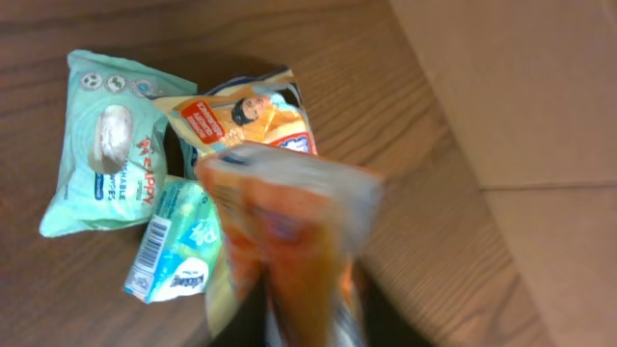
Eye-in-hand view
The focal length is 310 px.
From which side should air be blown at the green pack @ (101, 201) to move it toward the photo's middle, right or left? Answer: left
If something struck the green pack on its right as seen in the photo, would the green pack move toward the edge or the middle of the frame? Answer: the edge
